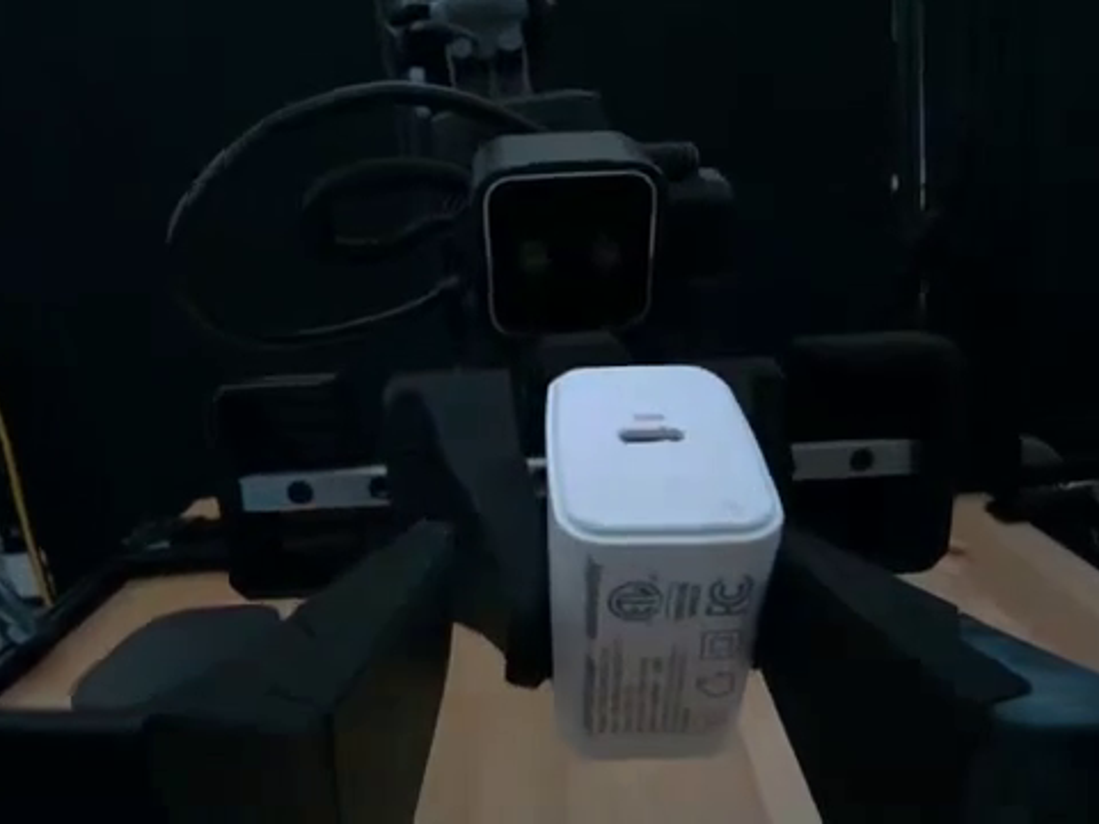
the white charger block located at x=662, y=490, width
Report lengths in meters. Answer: approximately 0.027 m
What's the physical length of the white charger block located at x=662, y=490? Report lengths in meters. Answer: approximately 0.056 m
